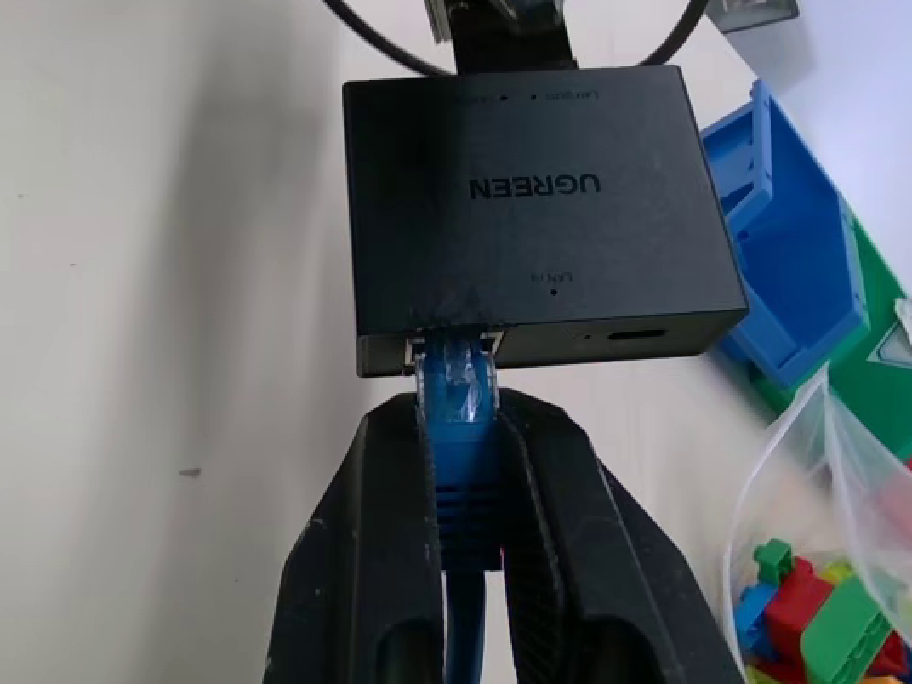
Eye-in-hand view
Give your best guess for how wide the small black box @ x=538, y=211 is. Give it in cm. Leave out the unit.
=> 6.2
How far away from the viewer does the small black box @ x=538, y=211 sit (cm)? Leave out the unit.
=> 11.0
